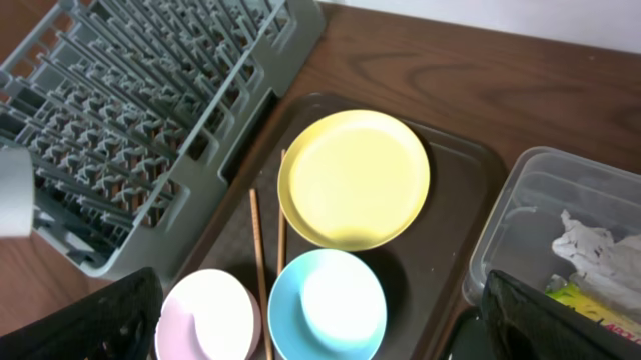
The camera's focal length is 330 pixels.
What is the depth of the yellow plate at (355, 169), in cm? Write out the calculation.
True size ≈ 18.7 cm
Edge pixels: (300, 233), (407, 127)
Size in pixels = √((407 - 300)² + (233 - 127)²) = 151 px
Distance from the camera = focal length · true size / size in pixels = 330 · 18.7 / 151 = 40.9 cm
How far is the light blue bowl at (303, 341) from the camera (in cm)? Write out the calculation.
True size ≈ 11.8 cm
Edge pixels: (268, 304), (384, 304)
Size in pixels = 384 - 268 = 116 px
Distance from the camera = focal length · true size / size in pixels = 330 · 11.8 / 116 = 33.6 cm
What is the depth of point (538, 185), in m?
0.311
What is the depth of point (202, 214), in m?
0.437
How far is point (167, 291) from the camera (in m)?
0.424
